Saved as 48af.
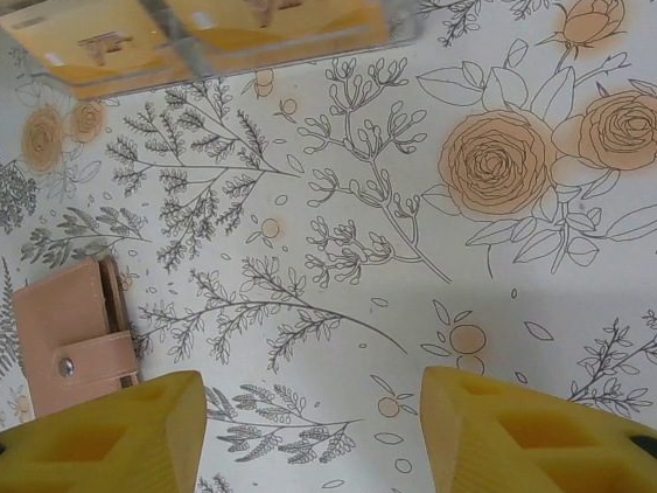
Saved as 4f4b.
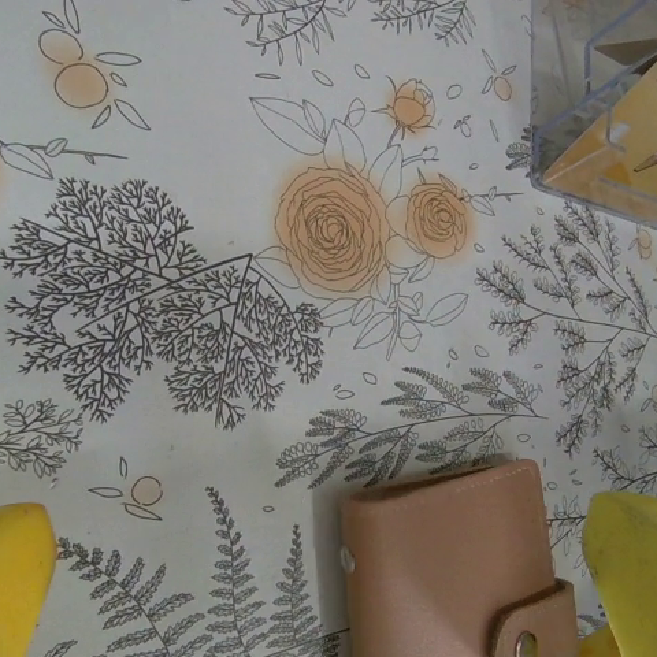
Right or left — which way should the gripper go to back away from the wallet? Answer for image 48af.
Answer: right
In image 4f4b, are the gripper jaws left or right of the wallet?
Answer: left
